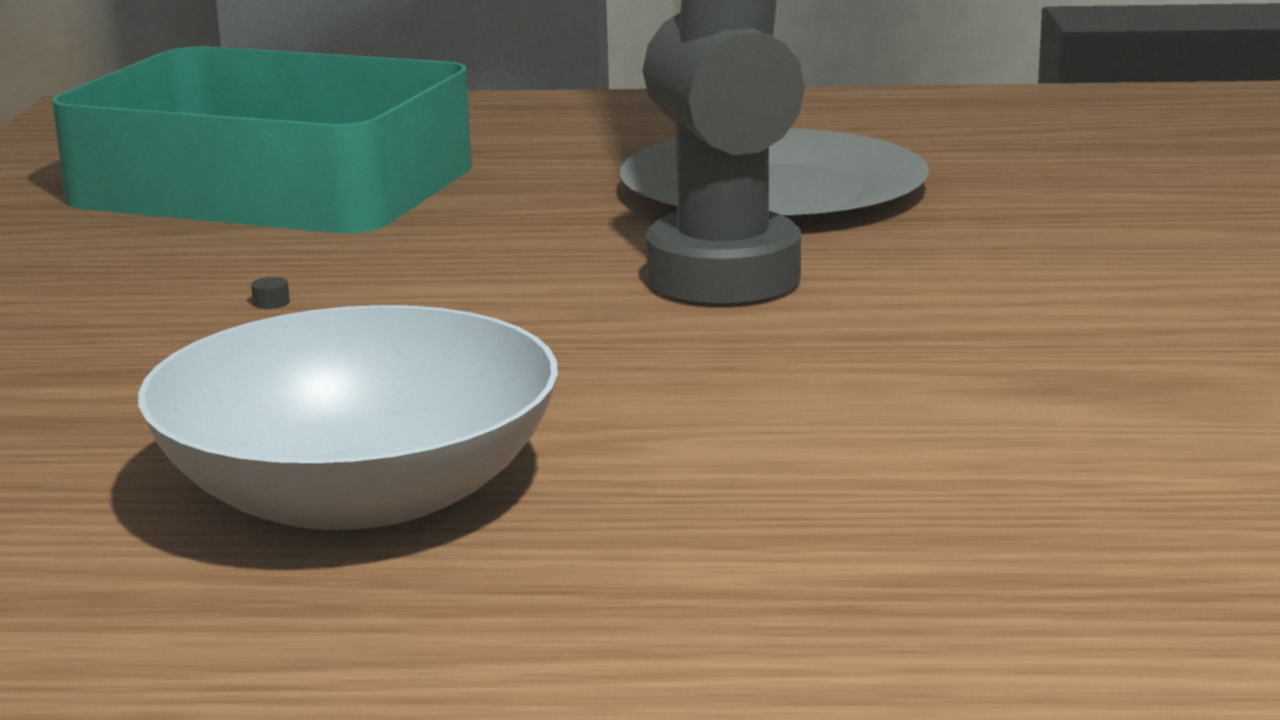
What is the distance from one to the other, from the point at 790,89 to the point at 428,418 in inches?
11.70

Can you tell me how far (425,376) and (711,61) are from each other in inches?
9.86

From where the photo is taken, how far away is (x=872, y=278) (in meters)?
1.206

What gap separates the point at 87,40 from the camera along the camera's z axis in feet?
14.110

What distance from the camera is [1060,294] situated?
117.3 cm

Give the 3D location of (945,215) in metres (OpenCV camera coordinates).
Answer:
(0.200, -0.094, 1.318)

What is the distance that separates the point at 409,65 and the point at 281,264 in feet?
0.833

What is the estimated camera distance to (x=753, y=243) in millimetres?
1162

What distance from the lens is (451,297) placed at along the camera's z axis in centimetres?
119.2

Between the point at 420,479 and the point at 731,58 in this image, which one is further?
the point at 731,58

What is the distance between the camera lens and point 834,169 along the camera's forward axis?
1.407 metres

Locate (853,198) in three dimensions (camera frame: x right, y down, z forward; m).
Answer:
(0.142, -0.108, 1.343)

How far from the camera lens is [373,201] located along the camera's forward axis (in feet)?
4.298

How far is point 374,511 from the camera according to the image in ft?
2.842

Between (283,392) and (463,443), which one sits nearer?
(463,443)

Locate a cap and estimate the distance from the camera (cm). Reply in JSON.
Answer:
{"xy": [270, 293], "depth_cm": 117.7}

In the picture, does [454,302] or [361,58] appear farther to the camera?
[361,58]

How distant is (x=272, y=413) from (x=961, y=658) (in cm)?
37.5
